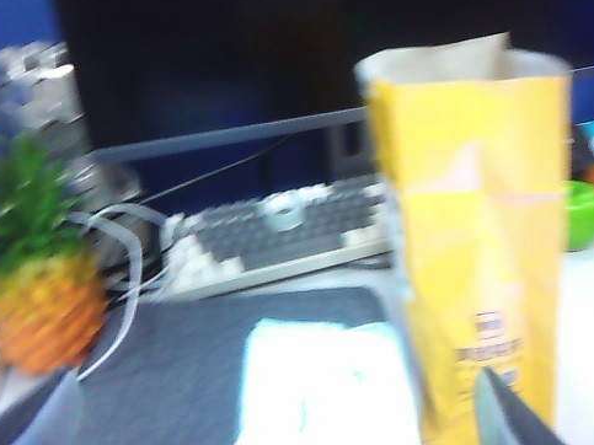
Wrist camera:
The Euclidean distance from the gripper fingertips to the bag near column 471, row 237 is 10.8 in.
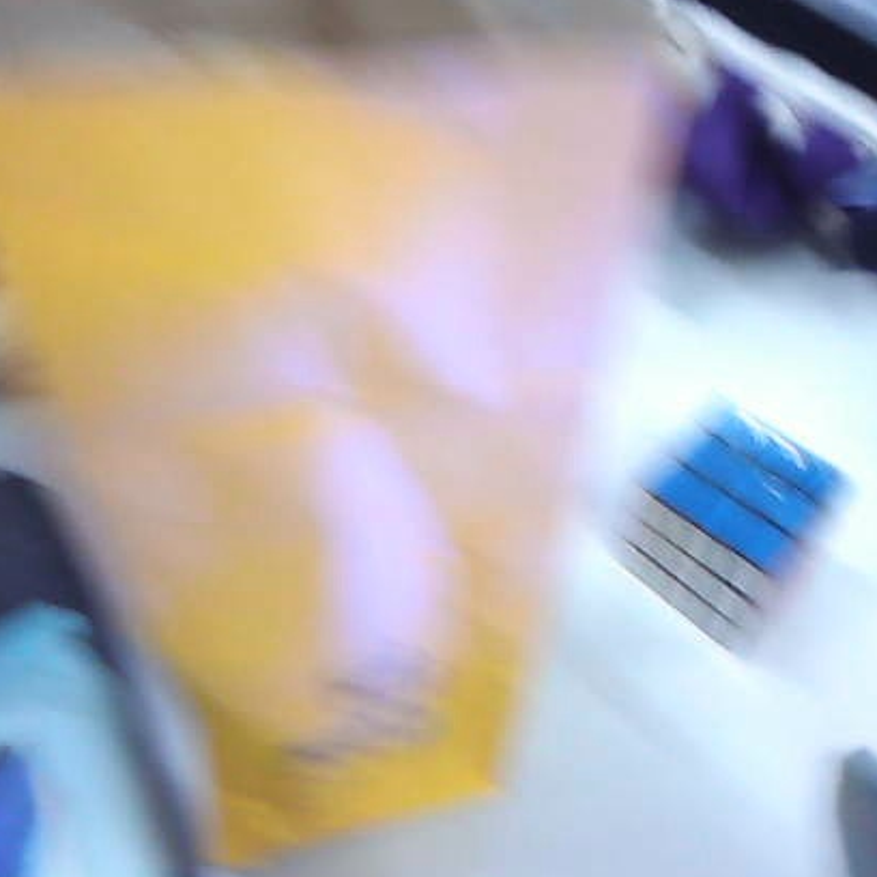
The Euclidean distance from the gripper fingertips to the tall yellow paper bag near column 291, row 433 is 3.3 in.
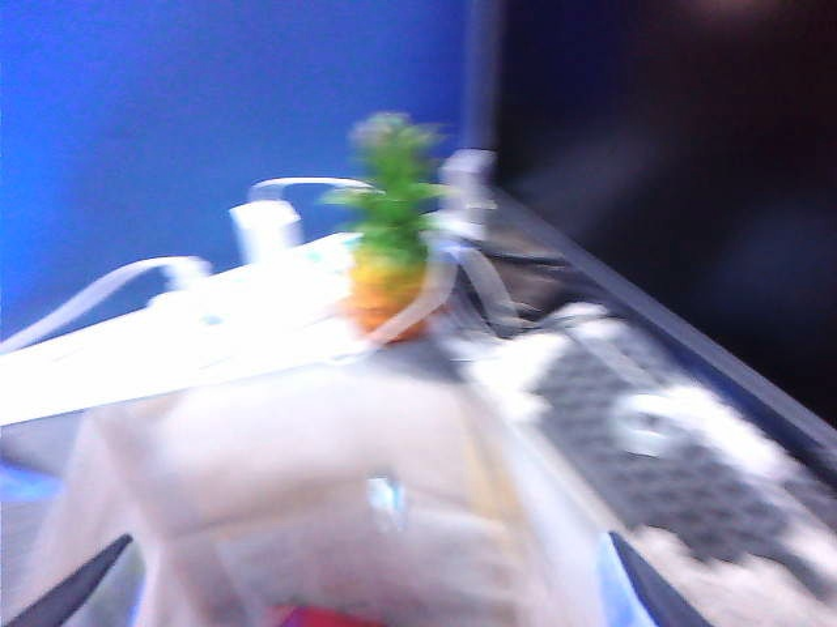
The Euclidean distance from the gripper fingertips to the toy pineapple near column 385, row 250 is 16.8 in.
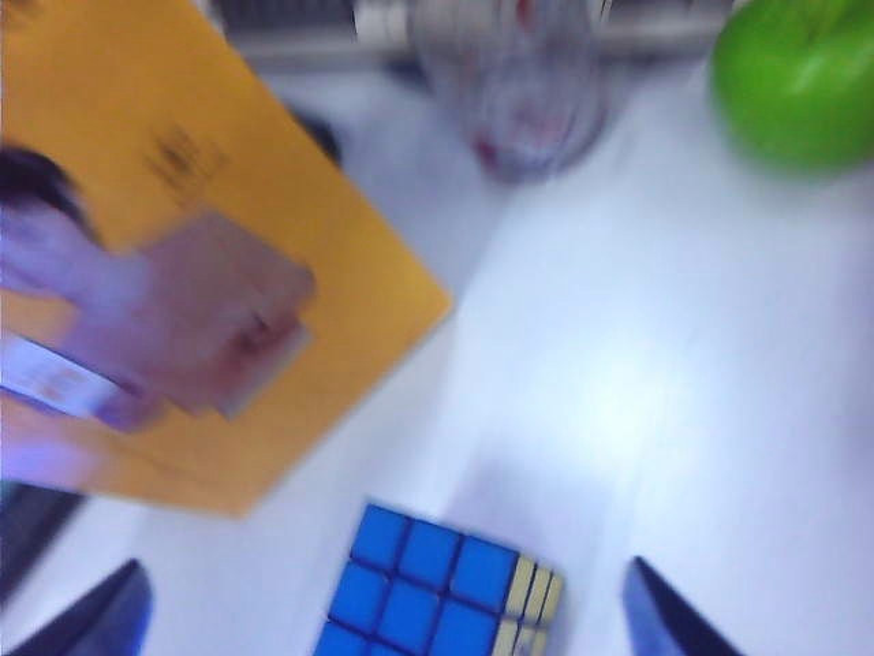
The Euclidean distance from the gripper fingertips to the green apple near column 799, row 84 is 8.9 in.
